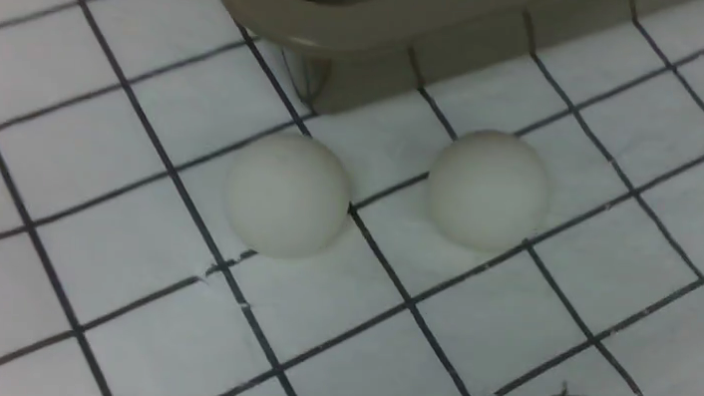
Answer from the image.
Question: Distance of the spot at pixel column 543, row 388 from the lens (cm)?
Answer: 28.5

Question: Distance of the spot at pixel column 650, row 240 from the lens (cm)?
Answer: 31.8

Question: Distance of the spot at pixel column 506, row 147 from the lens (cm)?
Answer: 28.8

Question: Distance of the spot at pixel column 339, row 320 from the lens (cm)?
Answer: 28.9

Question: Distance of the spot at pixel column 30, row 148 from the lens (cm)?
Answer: 30.9

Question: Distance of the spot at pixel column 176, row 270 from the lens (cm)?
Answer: 29.2

